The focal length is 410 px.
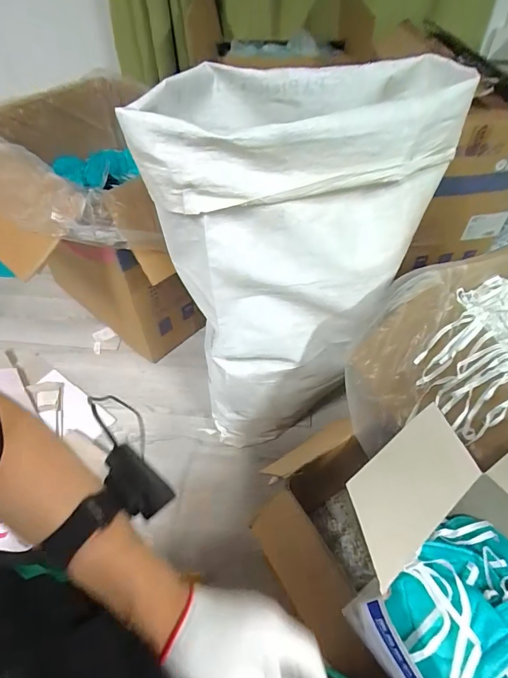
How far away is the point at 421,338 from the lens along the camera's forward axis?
624 millimetres

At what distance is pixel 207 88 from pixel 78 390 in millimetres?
849

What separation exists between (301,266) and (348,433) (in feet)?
0.983

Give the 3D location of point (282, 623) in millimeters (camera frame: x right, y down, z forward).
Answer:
(23, 225, 322)

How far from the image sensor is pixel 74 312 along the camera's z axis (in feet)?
4.446

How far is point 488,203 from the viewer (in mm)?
1250

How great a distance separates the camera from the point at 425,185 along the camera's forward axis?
69.0cm

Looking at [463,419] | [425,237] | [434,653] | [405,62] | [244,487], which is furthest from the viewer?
[425,237]

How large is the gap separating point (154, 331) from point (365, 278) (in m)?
0.675

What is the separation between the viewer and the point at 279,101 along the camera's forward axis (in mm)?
718

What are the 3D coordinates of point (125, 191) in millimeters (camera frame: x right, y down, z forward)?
(-257, -295, 811)

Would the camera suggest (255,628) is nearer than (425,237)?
Yes

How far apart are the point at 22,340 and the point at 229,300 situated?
0.890m

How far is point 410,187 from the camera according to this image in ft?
2.208

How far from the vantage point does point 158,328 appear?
1175 millimetres

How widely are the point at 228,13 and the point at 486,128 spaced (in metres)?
1.434

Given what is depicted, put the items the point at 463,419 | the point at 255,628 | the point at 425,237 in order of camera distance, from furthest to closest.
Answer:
the point at 425,237
the point at 463,419
the point at 255,628

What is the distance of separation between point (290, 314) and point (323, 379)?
0.212m

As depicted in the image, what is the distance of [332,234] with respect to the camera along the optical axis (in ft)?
2.252

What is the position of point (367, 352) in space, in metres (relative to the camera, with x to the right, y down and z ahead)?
(0.193, 0.024, 0.692)

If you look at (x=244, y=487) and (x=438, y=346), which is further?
(x=244, y=487)

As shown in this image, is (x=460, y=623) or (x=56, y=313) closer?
(x=460, y=623)

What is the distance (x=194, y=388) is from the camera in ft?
3.801
